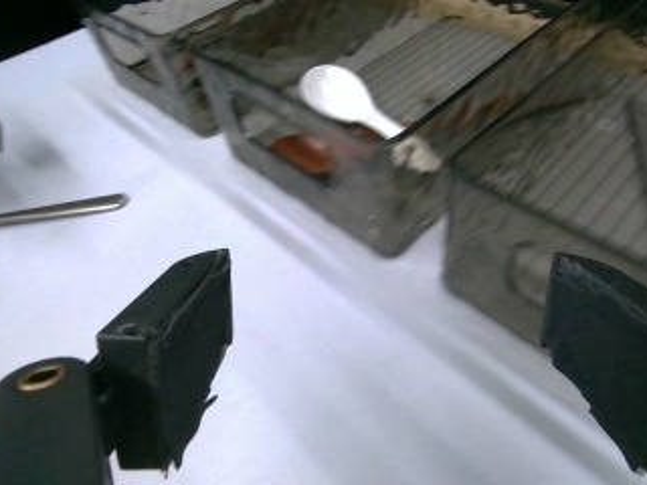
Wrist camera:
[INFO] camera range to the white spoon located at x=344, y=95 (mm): 310
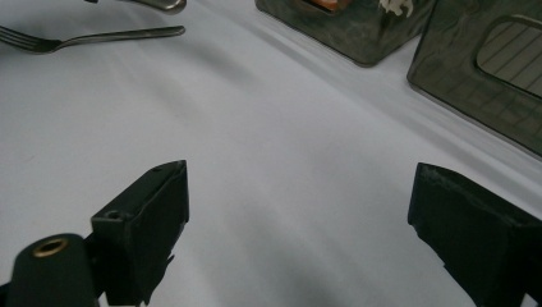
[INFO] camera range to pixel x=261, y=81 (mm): 217
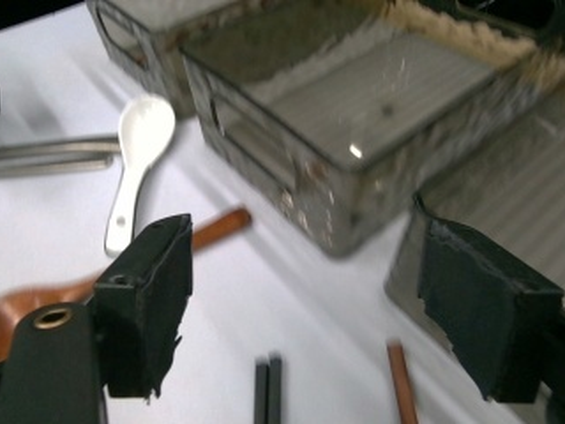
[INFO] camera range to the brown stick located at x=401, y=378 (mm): 181
